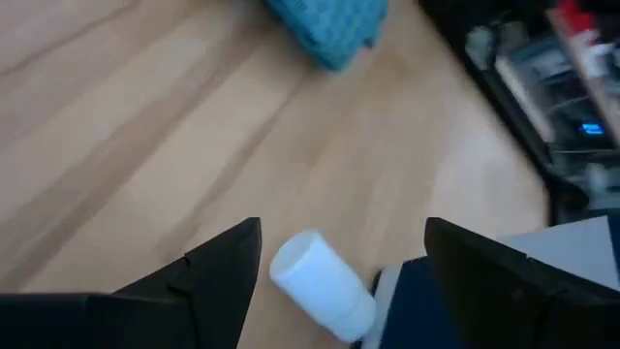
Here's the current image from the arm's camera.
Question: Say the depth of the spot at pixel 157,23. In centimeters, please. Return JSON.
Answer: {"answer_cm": 19.7}

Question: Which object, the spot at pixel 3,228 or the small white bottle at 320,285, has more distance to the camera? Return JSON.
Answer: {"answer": "small white bottle at 320,285"}

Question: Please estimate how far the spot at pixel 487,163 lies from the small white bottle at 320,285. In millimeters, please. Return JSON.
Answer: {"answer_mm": 357}

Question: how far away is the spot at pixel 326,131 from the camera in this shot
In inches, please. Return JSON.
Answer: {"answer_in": 10.4}

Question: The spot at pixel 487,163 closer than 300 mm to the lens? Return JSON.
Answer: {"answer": false}

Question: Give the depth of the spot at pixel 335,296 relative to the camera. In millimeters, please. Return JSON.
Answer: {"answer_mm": 194}

